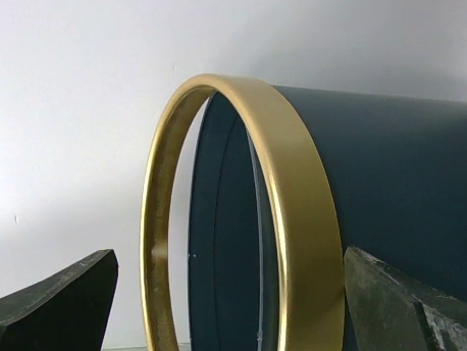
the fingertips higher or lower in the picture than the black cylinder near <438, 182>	lower
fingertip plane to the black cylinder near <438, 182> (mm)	29
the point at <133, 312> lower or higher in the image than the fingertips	lower
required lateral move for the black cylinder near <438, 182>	right
